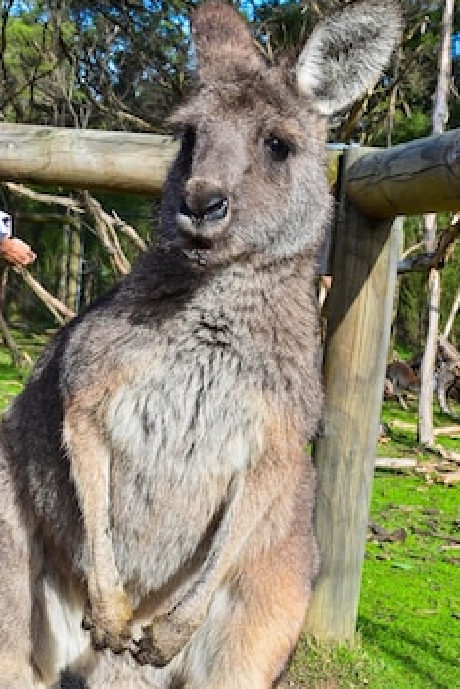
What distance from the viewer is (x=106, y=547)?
2.22 meters

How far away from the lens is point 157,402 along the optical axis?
222 centimetres

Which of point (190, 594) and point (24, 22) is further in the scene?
point (24, 22)

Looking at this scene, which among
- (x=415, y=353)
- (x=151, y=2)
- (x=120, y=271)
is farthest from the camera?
(x=151, y=2)

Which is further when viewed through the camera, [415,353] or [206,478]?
[415,353]

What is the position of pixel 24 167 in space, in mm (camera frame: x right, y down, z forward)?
(-569, -488, 3181)

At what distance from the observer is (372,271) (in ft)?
10.3

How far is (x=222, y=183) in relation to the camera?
2.17 meters

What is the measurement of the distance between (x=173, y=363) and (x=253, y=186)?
38 cm

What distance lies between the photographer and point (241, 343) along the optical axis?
2.24 meters

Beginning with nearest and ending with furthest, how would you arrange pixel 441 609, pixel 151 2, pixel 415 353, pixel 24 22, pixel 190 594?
1. pixel 190 594
2. pixel 441 609
3. pixel 415 353
4. pixel 151 2
5. pixel 24 22

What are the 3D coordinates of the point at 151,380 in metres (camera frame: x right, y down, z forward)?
(-0.15, 0.07, 2.22)

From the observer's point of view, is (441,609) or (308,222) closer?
(308,222)

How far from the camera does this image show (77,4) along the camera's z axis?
17577mm

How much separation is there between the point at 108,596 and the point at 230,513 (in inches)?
11.4

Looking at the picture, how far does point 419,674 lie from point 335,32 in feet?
6.10

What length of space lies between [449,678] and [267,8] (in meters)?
14.1

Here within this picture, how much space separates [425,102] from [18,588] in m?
16.0

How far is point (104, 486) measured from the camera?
2.25 metres

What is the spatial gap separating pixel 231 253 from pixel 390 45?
1.97 ft

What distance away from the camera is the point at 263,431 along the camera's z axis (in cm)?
222

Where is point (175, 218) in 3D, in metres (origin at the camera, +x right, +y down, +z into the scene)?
(-0.11, -0.25, 2.27)

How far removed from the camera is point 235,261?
2236 millimetres
